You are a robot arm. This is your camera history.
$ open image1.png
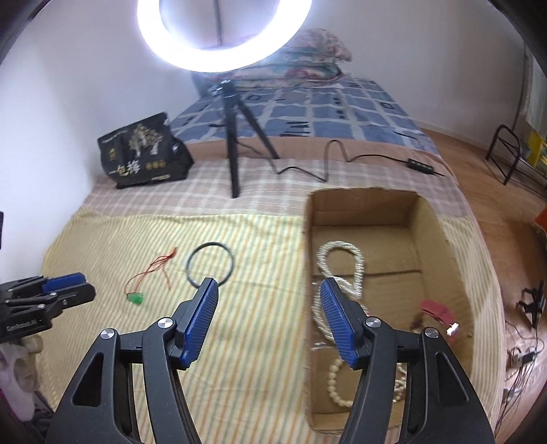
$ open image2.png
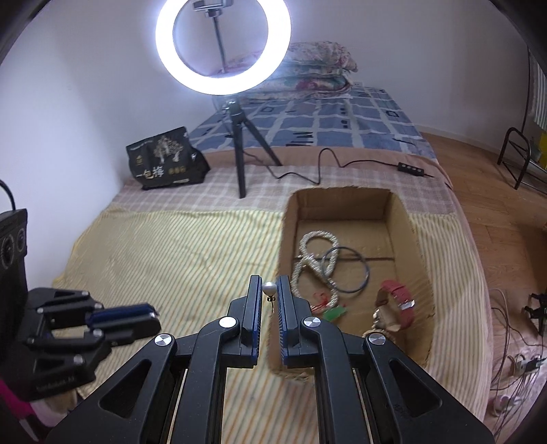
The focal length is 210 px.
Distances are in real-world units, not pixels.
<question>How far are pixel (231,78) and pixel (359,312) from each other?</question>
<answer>roughly 420mm</answer>
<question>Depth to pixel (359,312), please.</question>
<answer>roughly 232mm</answer>
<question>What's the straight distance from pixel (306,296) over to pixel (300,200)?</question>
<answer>roughly 150mm</answer>
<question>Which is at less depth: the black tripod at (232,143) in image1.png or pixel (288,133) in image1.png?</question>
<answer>the black tripod at (232,143) in image1.png</answer>
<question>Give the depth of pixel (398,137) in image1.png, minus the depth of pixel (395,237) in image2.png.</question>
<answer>209mm</answer>
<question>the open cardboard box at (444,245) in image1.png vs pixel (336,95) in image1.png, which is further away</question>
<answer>pixel (336,95) in image1.png</answer>
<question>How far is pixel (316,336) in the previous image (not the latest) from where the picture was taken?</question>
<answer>roughly 198mm</answer>
